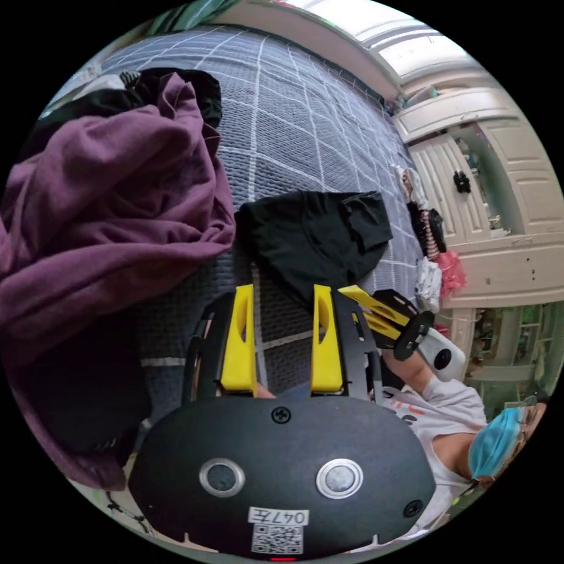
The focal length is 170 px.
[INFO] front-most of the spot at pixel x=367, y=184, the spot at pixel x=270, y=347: the spot at pixel x=270, y=347
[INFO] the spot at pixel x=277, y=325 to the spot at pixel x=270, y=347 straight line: 0.034 metres
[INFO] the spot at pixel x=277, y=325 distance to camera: 0.242 metres
